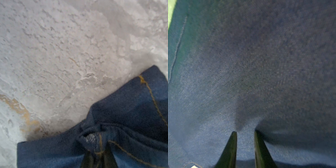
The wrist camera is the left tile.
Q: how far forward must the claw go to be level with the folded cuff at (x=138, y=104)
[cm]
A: about 1.0cm
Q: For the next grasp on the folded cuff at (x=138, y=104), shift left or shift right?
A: right
